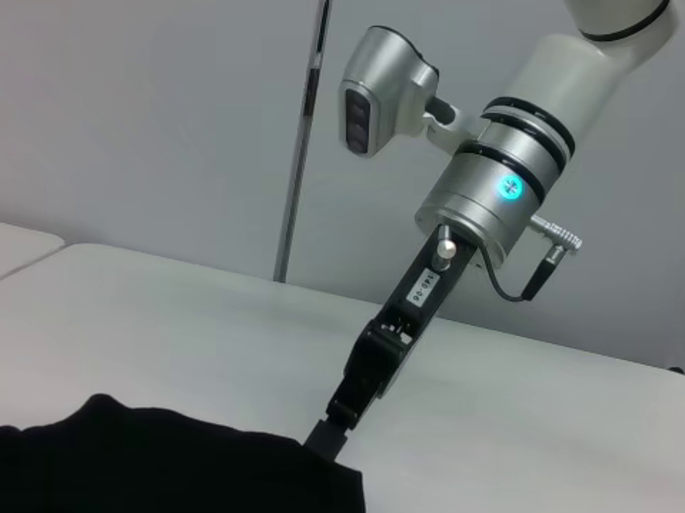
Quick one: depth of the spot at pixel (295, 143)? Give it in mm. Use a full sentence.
The camera sees the spot at pixel (295, 143) at a depth of 768 millimeters.
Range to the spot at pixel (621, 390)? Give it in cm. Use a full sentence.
The spot at pixel (621, 390) has a depth from the camera of 68.6 centimeters.
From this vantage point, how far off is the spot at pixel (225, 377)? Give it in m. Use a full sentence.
The spot at pixel (225, 377) sits 0.578 meters from the camera.
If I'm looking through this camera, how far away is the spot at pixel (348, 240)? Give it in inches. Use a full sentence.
Seen from the camera, the spot at pixel (348, 240) lies at a depth of 31.0 inches.
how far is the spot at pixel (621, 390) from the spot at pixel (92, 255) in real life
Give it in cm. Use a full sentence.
Measured in 3D, the distance from the spot at pixel (92, 255) to the spot at pixel (621, 390) is 45.7 centimeters.
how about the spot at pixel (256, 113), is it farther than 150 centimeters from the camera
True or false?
False.
